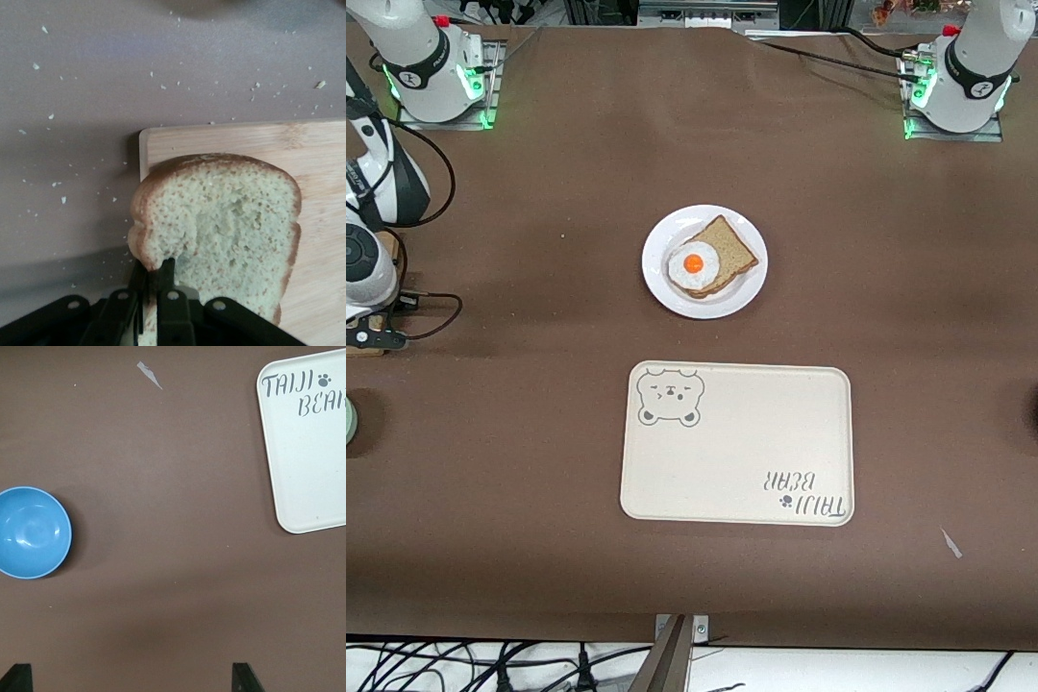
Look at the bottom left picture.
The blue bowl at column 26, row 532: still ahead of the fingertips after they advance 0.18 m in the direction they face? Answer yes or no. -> Yes
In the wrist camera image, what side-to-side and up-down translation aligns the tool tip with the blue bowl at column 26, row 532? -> 0.19 m to the left, then 0.05 m up
